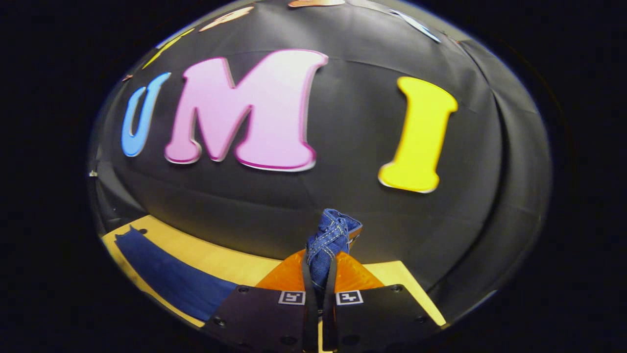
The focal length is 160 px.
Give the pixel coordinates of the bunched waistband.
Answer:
(330,235)

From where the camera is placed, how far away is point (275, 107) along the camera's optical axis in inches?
8.37

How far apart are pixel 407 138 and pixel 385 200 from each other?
0.138 meters

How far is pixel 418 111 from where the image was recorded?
21.6cm

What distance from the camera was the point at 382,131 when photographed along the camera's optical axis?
233 millimetres

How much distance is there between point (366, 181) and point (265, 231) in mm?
226

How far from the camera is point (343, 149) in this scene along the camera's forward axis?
0.243 meters

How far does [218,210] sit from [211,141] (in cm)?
15.8

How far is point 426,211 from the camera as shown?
0.289 meters

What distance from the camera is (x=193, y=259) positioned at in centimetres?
25.3

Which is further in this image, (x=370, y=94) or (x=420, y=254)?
(x=420, y=254)

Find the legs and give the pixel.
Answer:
[169, 277]

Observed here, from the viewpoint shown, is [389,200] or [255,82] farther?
[389,200]

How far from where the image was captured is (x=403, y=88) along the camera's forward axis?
0.203 meters

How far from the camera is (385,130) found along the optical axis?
0.232 meters

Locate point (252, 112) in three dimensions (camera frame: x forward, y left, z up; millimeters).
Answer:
(213, 99, 122)

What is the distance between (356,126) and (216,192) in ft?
0.948

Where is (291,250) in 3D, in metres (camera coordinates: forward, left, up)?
(0.318, 0.052, -0.177)
